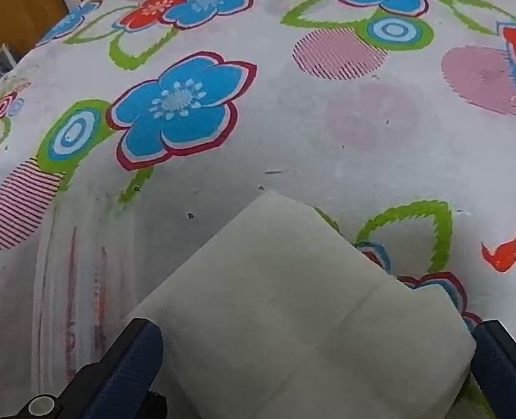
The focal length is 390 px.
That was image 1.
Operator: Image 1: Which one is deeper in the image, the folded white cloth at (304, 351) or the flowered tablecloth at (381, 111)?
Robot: The flowered tablecloth
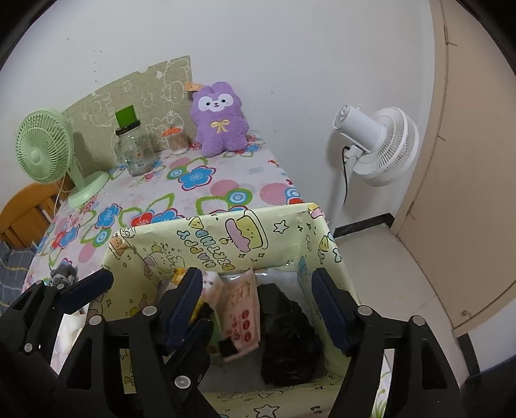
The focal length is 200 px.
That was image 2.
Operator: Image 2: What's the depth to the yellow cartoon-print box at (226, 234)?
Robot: About 17.0 centimeters
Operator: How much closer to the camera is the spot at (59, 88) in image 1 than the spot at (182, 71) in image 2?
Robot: 16.9 centimeters
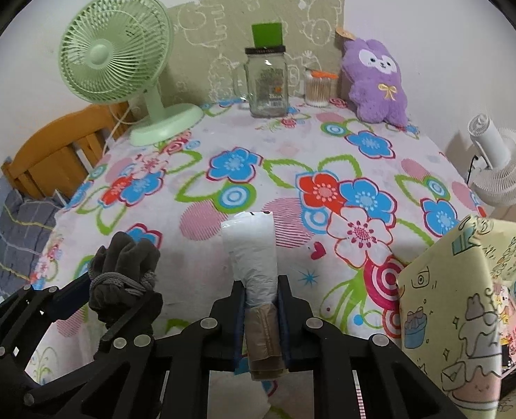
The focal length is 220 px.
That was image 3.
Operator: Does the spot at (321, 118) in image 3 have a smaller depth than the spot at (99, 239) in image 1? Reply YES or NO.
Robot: NO
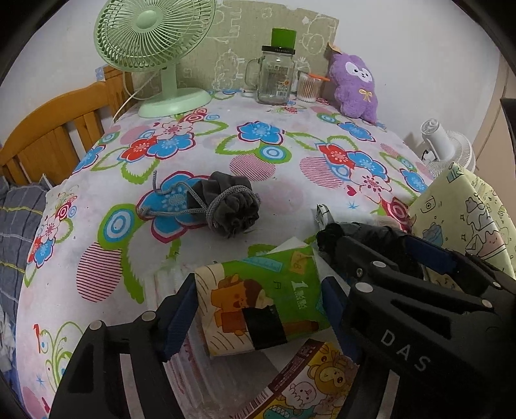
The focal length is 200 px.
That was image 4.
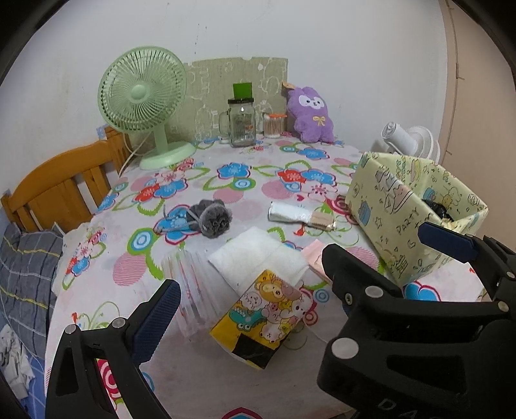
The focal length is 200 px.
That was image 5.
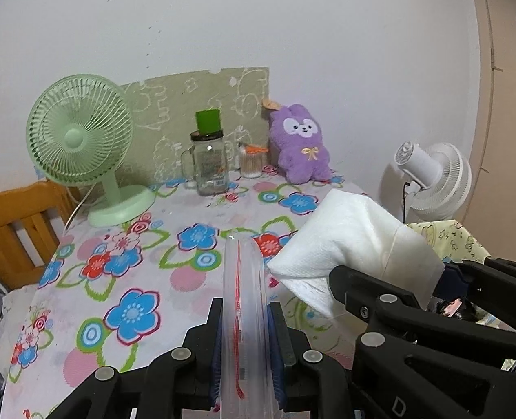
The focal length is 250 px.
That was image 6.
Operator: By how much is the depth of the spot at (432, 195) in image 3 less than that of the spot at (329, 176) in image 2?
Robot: 57.1 centimeters
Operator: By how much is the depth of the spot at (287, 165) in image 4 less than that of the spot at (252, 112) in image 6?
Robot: 40.1 centimeters
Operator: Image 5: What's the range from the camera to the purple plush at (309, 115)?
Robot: About 52.2 centimeters
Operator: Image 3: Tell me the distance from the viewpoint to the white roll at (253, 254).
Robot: About 10.8 centimeters
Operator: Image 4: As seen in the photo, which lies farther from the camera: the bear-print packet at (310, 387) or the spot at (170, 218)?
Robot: The spot at (170, 218)
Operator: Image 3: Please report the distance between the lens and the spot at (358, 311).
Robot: About 14.2 centimeters
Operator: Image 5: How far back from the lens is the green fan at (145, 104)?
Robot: About 31.1 centimeters
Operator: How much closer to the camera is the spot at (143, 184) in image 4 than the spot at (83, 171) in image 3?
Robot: 40.6 centimeters
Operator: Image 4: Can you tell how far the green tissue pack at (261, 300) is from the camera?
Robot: About 9.9 centimeters
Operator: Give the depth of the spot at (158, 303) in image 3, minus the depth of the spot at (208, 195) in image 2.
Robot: -23.5 centimeters
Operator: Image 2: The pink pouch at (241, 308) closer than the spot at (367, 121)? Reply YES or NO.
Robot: YES
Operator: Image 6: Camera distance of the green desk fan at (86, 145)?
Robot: About 34.4 centimeters
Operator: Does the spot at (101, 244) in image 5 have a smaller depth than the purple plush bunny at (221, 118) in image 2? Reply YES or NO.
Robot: YES
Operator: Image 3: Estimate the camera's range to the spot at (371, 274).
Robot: About 16.2 centimeters
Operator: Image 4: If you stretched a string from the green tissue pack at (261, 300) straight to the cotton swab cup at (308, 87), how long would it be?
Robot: About 50.8 centimeters
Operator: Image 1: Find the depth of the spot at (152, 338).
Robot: About 10.6 centimeters
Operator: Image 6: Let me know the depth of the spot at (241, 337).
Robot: About 8.7 centimeters
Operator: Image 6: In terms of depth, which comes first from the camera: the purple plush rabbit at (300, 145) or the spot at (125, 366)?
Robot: The spot at (125, 366)
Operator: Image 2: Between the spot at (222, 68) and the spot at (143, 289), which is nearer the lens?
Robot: The spot at (143, 289)
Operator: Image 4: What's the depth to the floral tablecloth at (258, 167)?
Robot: About 22.4 centimeters
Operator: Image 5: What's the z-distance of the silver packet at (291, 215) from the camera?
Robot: About 26.2 centimeters
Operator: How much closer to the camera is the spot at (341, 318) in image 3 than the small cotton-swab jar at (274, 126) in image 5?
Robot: 42.2 centimeters
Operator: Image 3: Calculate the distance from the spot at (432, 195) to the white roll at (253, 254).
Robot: About 26.2 centimeters
